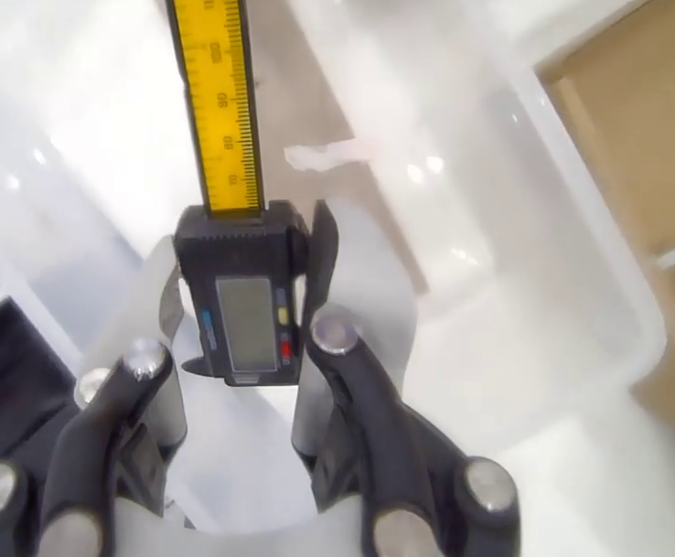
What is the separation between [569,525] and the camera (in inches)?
12.93

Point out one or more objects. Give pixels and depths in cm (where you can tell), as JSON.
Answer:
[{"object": "clear tray", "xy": [553, 148]}, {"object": "caliper", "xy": [210, 11], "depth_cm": 8.1}]

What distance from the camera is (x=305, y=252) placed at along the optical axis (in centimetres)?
11.9

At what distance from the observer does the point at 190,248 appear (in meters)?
0.106

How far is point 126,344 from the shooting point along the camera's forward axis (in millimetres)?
87

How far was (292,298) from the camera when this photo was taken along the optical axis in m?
0.119

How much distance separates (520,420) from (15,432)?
767mm

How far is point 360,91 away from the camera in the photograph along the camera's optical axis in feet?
0.765

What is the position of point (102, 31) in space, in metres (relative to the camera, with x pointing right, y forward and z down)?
(-0.124, 0.207, -0.131)

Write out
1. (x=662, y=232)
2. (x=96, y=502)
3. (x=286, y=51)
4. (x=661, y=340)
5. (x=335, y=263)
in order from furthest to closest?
1. (x=662, y=232)
2. (x=286, y=51)
3. (x=661, y=340)
4. (x=335, y=263)
5. (x=96, y=502)

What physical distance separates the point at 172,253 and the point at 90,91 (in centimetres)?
16.4

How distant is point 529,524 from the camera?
1.067 ft

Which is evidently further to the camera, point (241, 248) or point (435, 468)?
point (241, 248)

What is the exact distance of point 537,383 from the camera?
29.6cm

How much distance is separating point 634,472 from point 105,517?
1.170 feet

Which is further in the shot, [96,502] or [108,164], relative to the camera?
[108,164]

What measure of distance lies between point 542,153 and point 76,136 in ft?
0.750

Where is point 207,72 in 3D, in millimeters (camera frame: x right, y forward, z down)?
(-28, 89, -44)
